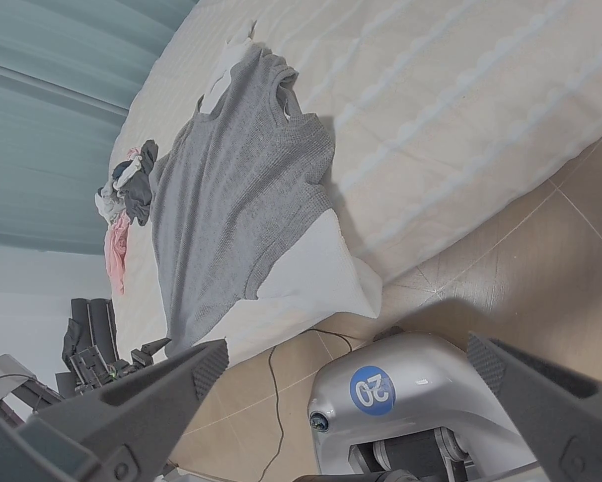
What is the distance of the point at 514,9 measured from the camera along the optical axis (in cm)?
14.7

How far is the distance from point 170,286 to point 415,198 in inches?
22.01

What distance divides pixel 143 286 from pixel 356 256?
71.6 centimetres

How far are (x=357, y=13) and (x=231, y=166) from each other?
31.7 cm

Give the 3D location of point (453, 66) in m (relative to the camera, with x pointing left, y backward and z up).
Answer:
(-0.158, -0.204, 0.186)

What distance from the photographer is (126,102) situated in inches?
55.09

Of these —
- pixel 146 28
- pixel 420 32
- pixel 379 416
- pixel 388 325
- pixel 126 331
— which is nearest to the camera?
pixel 420 32

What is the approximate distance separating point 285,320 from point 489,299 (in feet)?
1.554

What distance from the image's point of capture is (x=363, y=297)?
281 mm

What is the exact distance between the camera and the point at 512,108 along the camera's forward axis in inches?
6.92

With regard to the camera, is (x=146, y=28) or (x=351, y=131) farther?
(x=146, y=28)

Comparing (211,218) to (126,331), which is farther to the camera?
(126,331)

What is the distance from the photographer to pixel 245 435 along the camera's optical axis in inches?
42.51

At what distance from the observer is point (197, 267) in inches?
19.70

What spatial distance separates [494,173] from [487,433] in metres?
0.423

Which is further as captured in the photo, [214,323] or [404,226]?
[214,323]

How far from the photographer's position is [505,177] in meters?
0.213

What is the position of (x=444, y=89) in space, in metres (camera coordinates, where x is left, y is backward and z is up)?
(-0.148, -0.214, 0.159)

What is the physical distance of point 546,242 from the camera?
1.351 ft

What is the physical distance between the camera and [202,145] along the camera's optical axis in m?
0.509

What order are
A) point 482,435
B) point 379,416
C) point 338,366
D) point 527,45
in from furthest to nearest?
1. point 338,366
2. point 379,416
3. point 482,435
4. point 527,45

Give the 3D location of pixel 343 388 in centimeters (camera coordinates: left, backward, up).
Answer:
(-7.7, -47.5, -29.5)

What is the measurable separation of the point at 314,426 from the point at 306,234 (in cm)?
45.3
